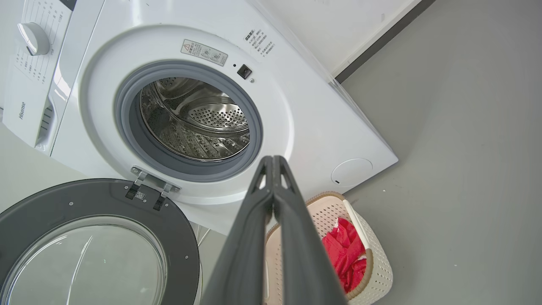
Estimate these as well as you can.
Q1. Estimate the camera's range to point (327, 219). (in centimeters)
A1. 59.2

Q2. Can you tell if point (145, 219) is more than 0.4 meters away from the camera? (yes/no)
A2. Yes.

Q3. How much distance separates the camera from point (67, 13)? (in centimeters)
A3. 34.0

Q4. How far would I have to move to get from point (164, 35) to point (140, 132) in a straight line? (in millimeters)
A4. 272

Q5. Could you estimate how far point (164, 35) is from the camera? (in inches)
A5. 14.6

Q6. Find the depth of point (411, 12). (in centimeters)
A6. 83.3

